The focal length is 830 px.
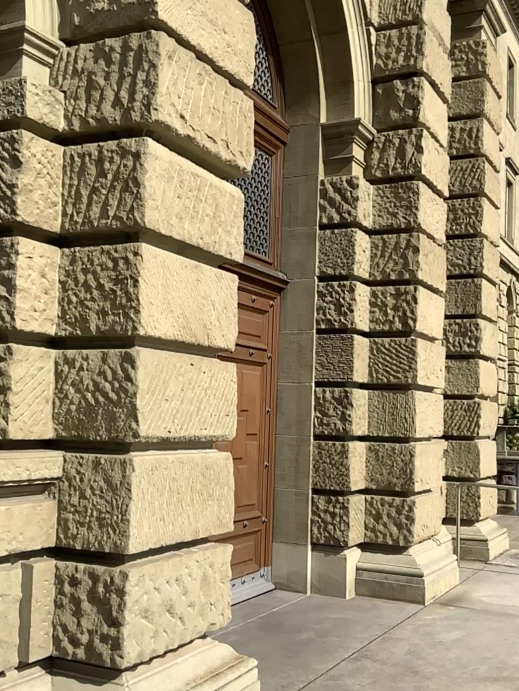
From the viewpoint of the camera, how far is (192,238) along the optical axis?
14.0 feet

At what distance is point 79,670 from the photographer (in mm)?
3903

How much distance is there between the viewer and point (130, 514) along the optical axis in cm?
382

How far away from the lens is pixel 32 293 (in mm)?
3989

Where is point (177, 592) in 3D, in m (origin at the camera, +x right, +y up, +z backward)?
(-0.42, -1.26, -4.21)

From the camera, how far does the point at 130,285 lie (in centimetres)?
398

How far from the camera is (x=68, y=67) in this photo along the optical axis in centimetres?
419

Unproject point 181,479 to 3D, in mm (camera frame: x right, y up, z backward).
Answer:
(-395, -677, -4161)

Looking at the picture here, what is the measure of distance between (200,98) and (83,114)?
605 mm

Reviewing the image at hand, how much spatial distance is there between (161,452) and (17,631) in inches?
40.5

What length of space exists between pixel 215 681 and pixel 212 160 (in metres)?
2.69

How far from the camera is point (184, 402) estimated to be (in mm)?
4182

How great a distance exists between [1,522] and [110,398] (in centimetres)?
74

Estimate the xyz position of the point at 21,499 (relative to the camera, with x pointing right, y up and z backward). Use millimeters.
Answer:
(-1086, -702, -3792)

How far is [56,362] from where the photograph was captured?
399 centimetres

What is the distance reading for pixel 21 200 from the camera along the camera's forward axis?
13.3ft
